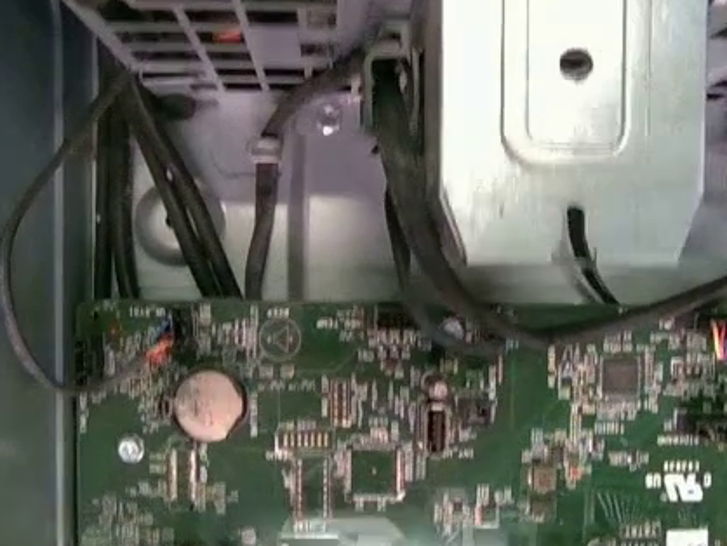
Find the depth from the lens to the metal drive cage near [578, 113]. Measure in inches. about 4.9 in
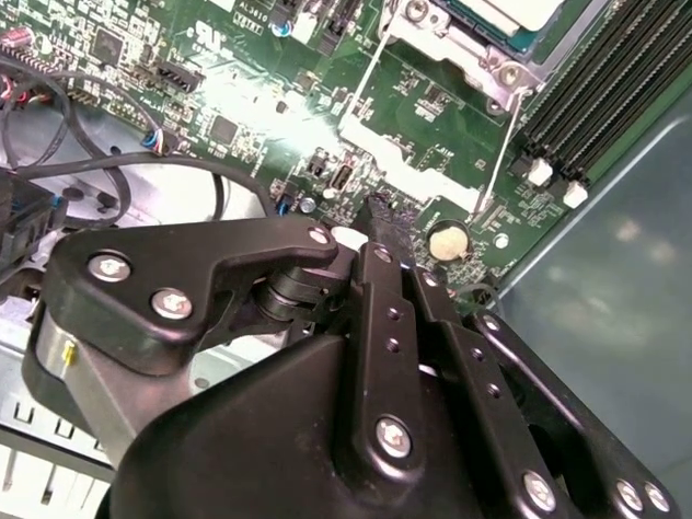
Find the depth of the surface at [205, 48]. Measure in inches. about 7.3 in
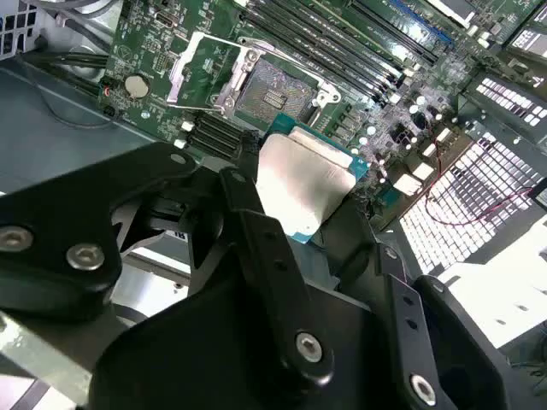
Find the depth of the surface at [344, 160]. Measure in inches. about 5.6 in
